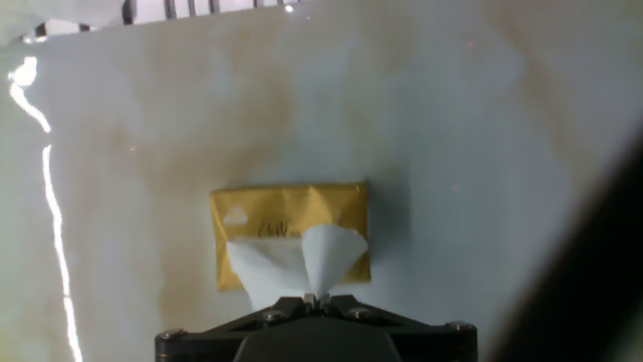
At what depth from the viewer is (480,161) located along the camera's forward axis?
0.421m

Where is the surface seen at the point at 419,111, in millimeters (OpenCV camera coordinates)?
(87, -60, 417)

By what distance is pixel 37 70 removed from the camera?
1.367ft

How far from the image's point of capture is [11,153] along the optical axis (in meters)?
0.426

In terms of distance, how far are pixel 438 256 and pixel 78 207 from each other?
1.127ft

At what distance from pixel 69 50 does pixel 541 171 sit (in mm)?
445

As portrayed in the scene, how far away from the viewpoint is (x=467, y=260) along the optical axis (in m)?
0.432

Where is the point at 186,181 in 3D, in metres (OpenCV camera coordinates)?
(-0.129, 0.004, 0.426)

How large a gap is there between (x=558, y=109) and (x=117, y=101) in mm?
403

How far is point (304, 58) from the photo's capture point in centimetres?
41.4

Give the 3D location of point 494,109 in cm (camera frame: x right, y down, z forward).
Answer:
(15.5, -6.2, 41.5)

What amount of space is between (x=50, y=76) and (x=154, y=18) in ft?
0.360

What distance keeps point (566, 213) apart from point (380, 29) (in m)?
0.242

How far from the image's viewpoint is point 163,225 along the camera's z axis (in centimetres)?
42.9

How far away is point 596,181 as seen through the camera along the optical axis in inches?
16.55

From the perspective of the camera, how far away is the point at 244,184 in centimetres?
42.7

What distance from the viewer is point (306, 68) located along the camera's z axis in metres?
0.415

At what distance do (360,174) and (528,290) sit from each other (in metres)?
0.194
